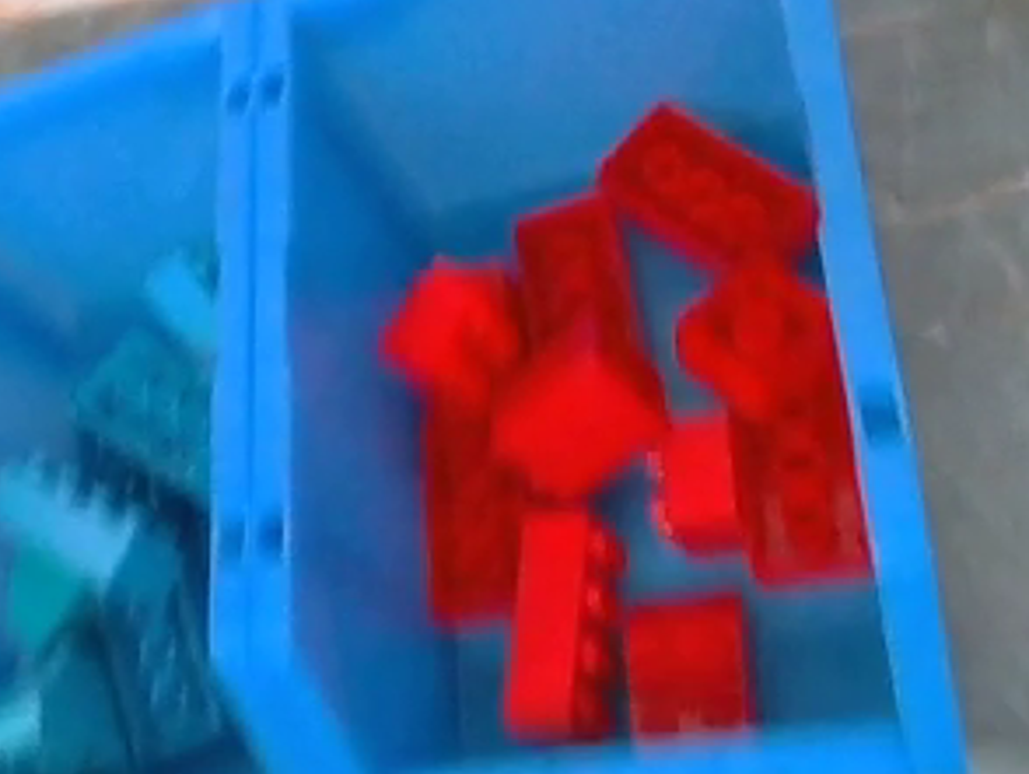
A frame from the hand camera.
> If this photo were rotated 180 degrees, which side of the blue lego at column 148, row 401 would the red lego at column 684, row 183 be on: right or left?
left
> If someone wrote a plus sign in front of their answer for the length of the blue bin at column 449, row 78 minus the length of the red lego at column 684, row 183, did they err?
no
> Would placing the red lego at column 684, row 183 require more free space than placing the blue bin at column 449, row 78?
no
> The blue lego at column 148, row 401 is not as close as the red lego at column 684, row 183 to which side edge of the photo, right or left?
right
